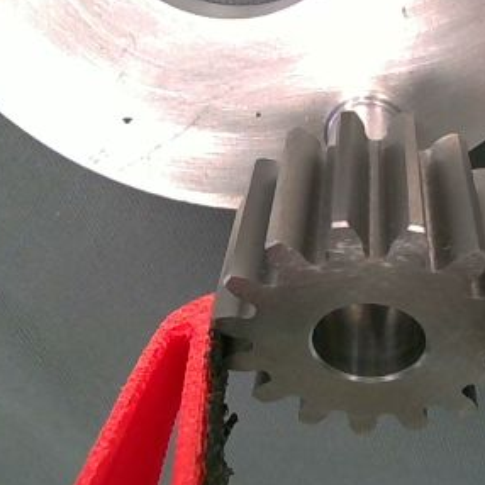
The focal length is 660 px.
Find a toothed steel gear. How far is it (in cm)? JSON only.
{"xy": [368, 299], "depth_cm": 8.0}
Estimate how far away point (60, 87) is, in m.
0.135
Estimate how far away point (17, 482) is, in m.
0.224
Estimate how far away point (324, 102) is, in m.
0.130
